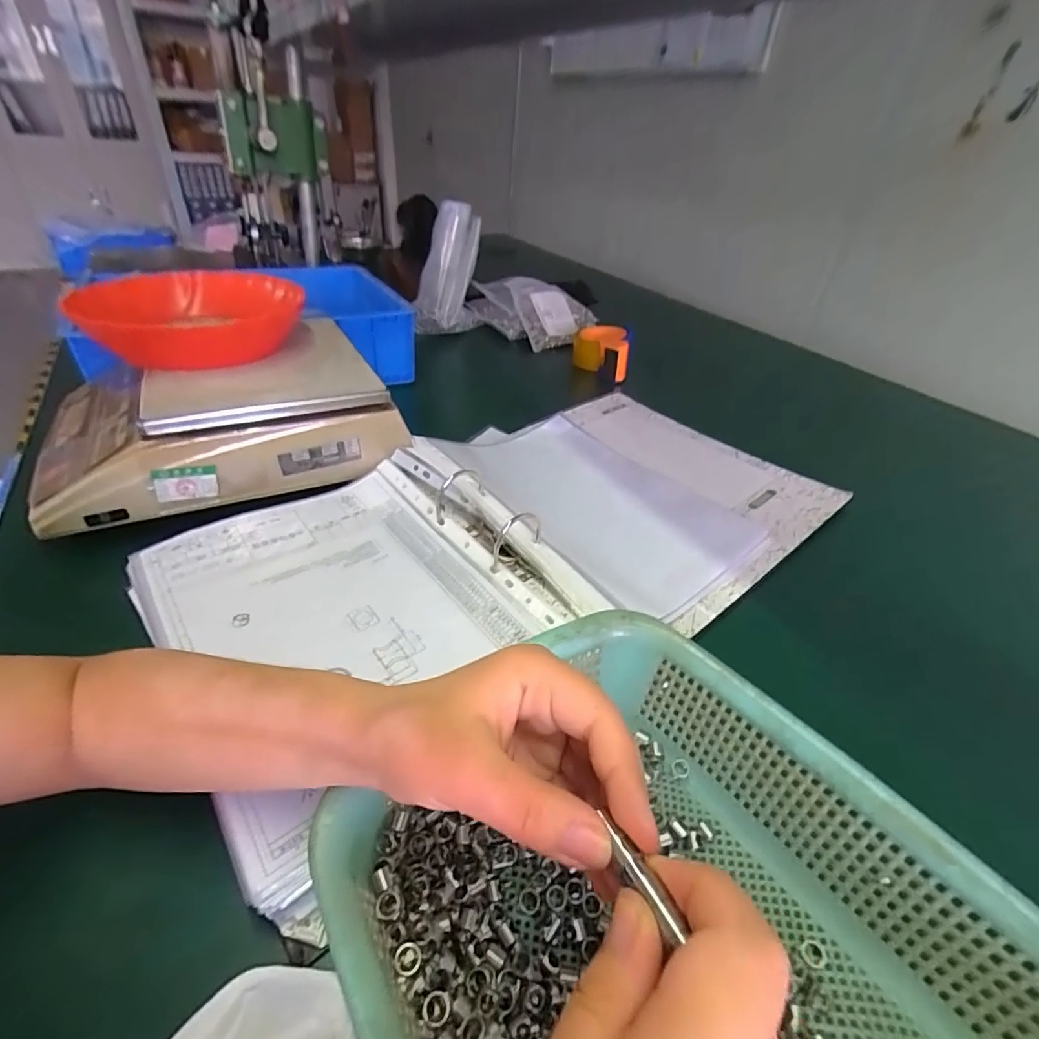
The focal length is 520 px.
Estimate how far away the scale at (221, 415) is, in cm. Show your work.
Edges: (28, 499), (388, 391)
Real span ≈ 38.4 cm
Span in the image = √((388 - 28)² + (499 - 391)²) = 376 px
Distance from the camera = focal length · real span / span in the image = 520 · 38.4 / 376 = 53.1 cm
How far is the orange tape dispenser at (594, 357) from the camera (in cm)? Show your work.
Edges: (616, 326), (616, 384)
Real span ≈ 10.0 cm
Span in the image = 384 - 326 = 58 px
Distance from the camera = focal length · real span / span in the image = 520 · 10.0 / 58 = 89.7 cm
